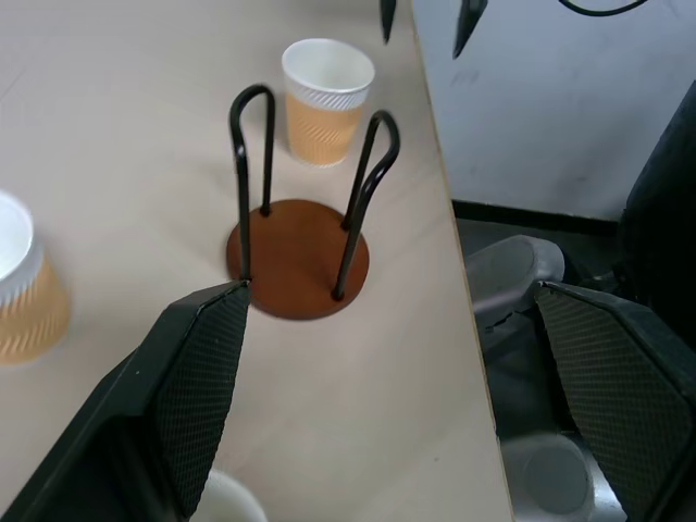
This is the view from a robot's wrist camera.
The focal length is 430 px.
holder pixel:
(298,256)
